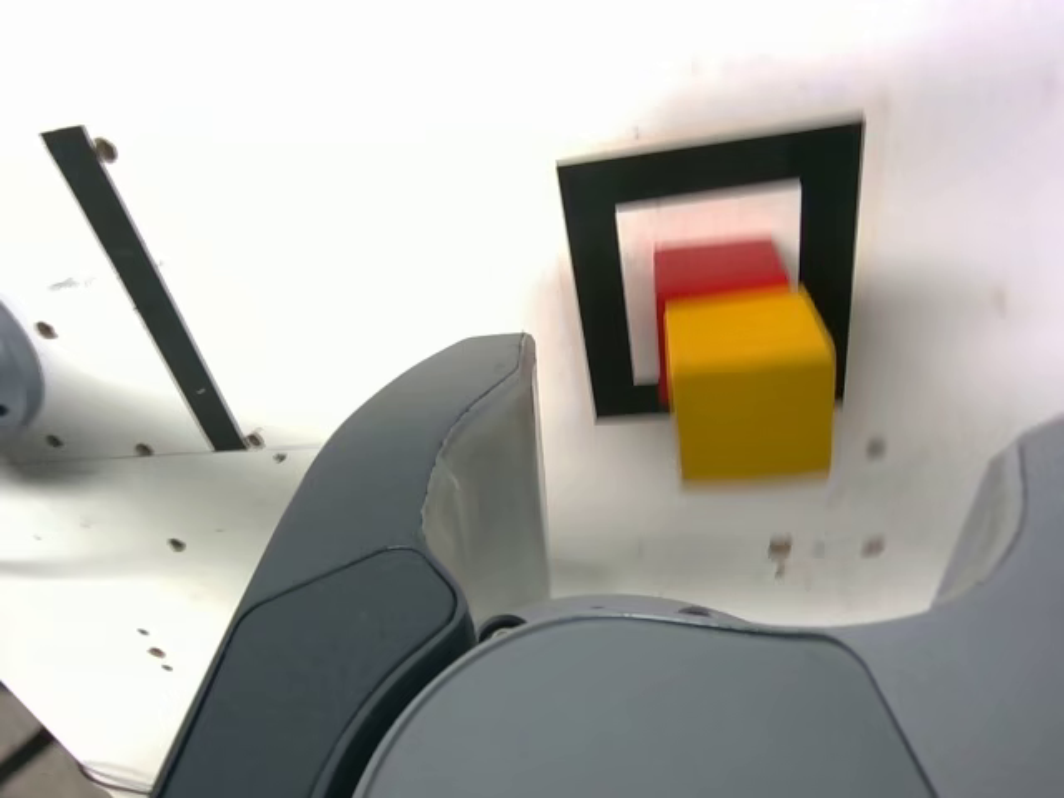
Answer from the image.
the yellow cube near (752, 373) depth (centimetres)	17
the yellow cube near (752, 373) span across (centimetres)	4
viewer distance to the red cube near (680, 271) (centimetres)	21
